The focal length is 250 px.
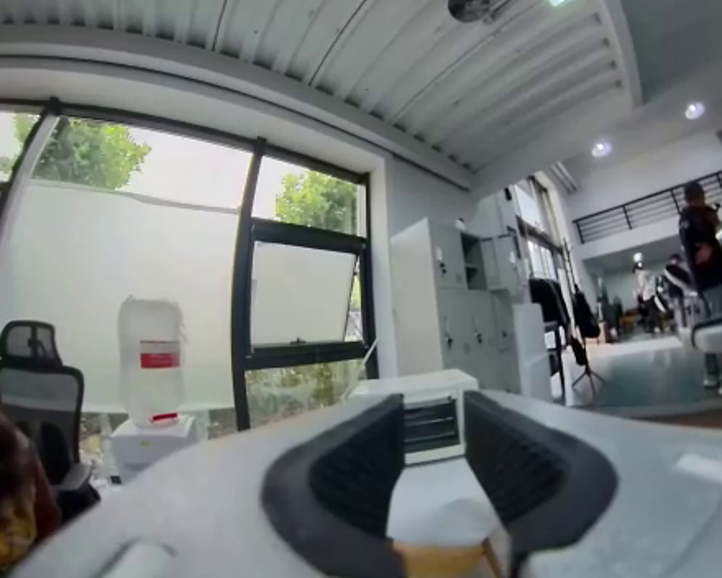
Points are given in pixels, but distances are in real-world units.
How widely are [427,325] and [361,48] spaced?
5.775ft

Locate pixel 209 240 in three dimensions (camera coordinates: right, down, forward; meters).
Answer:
(-0.932, -0.277, 1.460)

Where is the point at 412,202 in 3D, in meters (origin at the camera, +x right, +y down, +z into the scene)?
(0.409, -0.717, 1.947)

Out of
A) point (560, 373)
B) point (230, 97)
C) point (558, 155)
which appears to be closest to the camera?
point (230, 97)

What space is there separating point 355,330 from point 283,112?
1.622 m

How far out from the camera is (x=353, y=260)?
6.563ft

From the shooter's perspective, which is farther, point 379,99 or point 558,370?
point 558,370

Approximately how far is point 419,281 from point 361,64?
147.9 centimetres

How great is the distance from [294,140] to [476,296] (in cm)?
169.5

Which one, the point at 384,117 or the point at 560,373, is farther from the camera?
the point at 560,373

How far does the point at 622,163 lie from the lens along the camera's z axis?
353.0 cm

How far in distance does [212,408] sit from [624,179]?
326.47 inches

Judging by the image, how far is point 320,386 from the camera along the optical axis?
1679 mm

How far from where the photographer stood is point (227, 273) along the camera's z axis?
1.481 m

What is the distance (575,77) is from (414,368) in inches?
95.13

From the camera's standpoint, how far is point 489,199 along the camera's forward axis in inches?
105.31

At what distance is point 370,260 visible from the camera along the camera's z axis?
191.6 centimetres

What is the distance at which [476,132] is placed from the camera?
1.785 meters

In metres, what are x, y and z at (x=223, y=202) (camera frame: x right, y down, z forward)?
(-0.901, -0.532, 1.530)

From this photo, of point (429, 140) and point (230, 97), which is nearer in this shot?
point (230, 97)

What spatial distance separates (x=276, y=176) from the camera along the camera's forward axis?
5.711 feet

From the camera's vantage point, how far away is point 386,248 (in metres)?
1.738

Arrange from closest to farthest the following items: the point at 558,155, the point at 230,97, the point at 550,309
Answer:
the point at 230,97 → the point at 558,155 → the point at 550,309
